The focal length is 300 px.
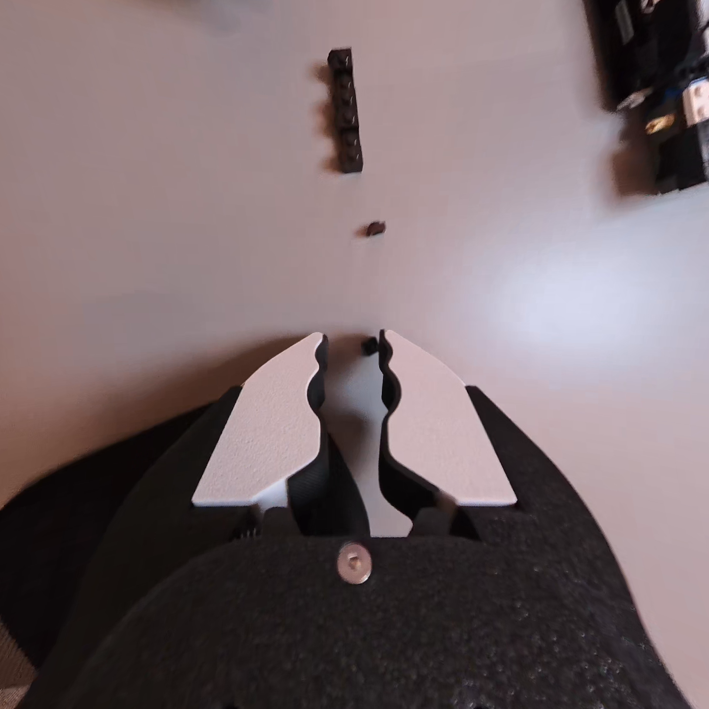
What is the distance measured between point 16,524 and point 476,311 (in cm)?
24.7

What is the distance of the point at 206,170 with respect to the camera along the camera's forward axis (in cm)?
14.3

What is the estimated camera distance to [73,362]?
15.1cm

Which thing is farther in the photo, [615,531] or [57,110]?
[615,531]

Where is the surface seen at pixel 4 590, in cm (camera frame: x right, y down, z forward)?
(-16.8, 11.3, 14.3)

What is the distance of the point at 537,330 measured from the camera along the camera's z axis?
0.156 metres

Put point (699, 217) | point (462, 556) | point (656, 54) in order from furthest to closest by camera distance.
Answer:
point (699, 217) → point (656, 54) → point (462, 556)

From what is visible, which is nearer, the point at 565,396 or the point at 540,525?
the point at 540,525

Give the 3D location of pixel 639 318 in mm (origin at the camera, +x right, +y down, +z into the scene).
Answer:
(150, -19, 157)

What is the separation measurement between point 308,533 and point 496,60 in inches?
9.61

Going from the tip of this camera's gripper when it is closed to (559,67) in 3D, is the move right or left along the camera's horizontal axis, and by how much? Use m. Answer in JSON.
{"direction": "right", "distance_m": 0.099}

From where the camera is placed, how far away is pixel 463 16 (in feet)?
0.457

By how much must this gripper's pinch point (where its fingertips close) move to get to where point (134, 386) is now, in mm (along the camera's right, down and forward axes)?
(-113, 25, 9)

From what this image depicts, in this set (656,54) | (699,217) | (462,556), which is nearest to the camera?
(462,556)

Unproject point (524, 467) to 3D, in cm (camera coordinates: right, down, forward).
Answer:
(4.0, 2.6, 6.9)

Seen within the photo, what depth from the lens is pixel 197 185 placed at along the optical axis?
5.67 inches

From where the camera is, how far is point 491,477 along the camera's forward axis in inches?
2.64

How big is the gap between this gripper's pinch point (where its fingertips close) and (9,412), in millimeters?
181

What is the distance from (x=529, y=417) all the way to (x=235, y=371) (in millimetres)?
159

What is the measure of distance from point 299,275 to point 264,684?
14.0 centimetres

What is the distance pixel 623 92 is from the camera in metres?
0.141

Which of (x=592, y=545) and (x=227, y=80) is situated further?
(x=227, y=80)

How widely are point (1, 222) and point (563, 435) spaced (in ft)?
0.998

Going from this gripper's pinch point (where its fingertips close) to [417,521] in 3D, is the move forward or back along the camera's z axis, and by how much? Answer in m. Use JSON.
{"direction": "back", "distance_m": 0.086}

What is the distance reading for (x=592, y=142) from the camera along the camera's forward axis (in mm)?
147

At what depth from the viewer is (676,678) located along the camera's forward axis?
0.181 m

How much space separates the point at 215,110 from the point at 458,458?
18.1 centimetres
